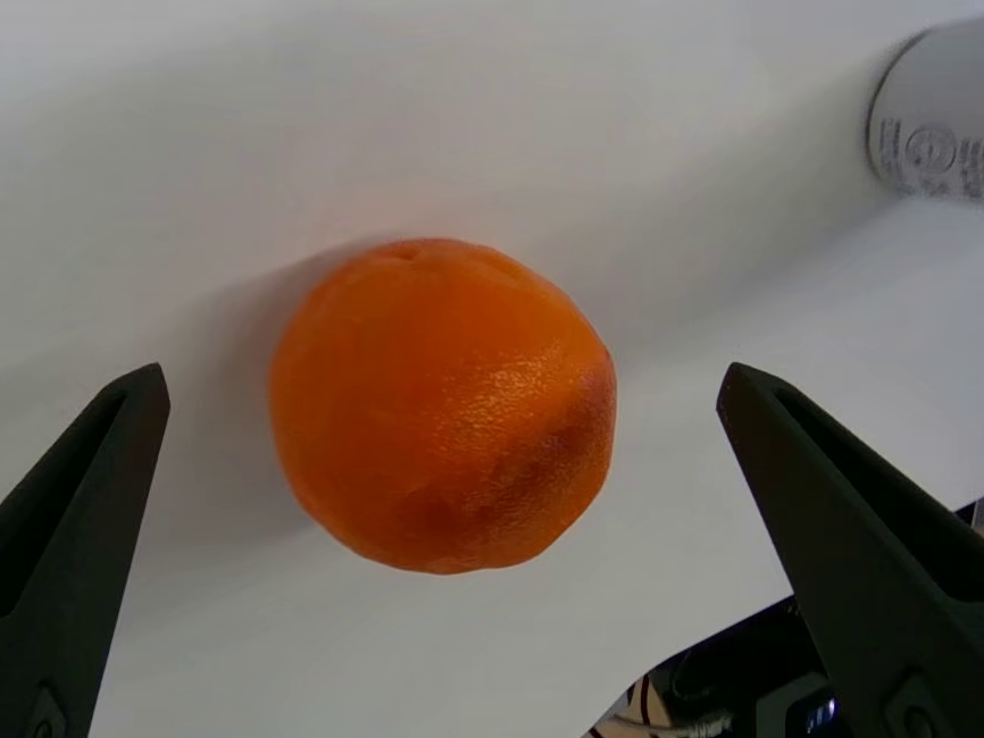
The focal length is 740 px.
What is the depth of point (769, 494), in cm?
11.0
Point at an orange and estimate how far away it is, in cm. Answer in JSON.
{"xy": [444, 402], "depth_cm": 13.3}
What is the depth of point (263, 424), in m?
0.200
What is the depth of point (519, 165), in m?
0.193
